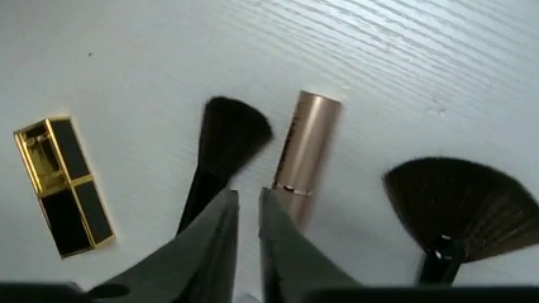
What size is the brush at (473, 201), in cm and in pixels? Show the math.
Actual size ≈ 5.7 cm
Edges: (409, 231), (517, 182)
Size in pixels = √((517 − 409)² + (231 − 182)²) = 119 px
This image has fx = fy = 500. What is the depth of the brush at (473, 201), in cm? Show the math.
Distance from the camera = focal length × actual size ÷ size in pixels = 500 × 5.7 ÷ 119 = 23.9 cm
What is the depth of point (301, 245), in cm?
10.3
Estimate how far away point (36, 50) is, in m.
0.28
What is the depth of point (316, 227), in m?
0.26
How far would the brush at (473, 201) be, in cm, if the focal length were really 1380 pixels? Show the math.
Distance from the camera = focal length × actual size ÷ size in pixels = 1380 × 5.7 ÷ 119 = 66.1 cm
